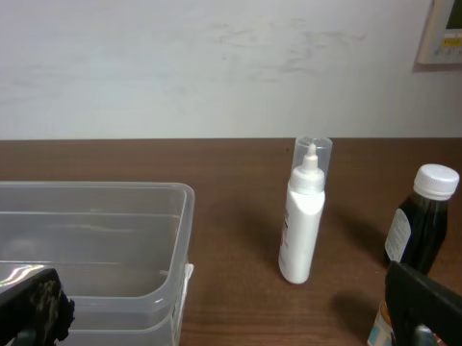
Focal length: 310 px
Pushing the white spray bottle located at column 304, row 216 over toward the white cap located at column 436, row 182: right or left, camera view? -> right
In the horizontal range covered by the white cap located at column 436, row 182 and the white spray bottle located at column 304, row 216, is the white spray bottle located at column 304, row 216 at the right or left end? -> left
